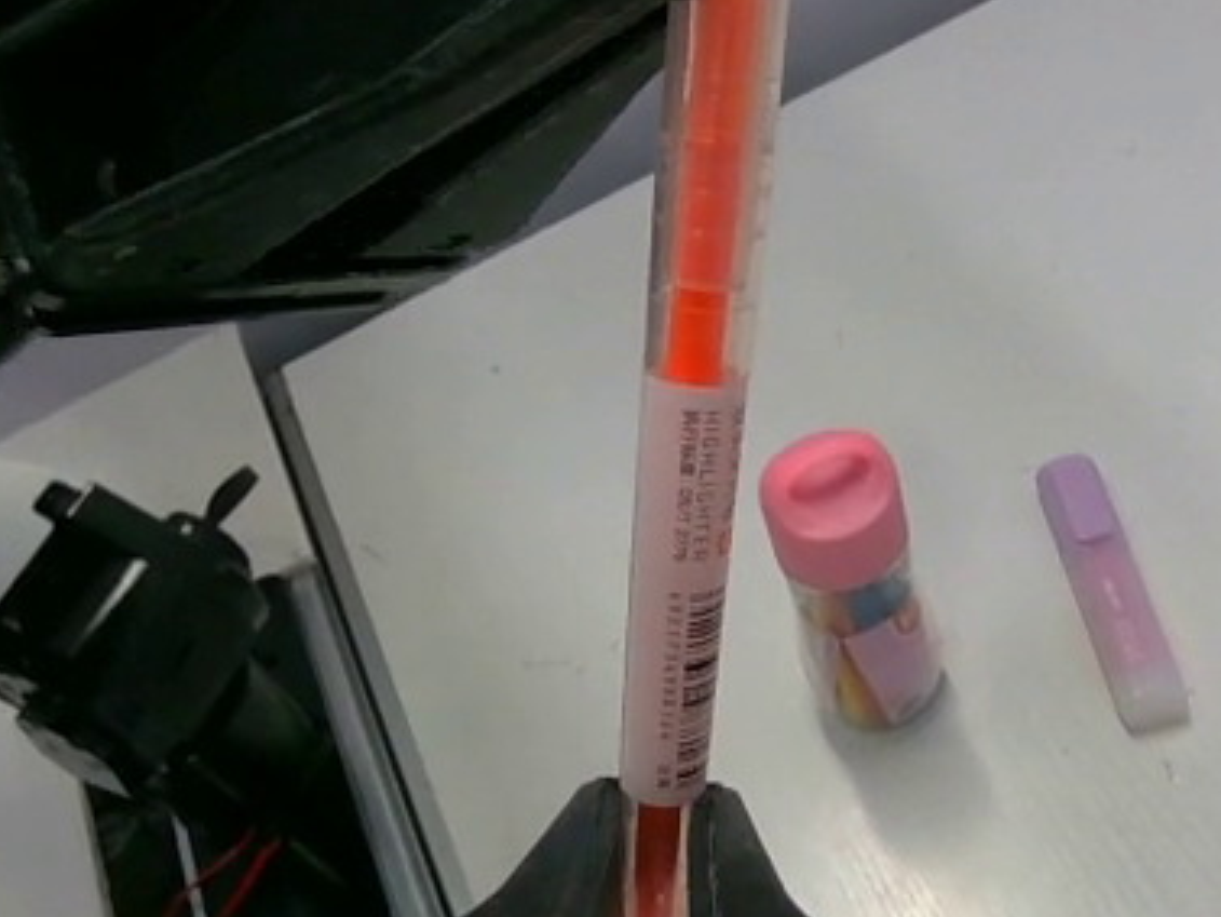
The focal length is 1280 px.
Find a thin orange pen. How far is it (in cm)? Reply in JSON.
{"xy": [727, 37], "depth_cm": 11.2}
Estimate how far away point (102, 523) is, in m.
0.407
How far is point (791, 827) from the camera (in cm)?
45.5
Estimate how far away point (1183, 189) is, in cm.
57.3
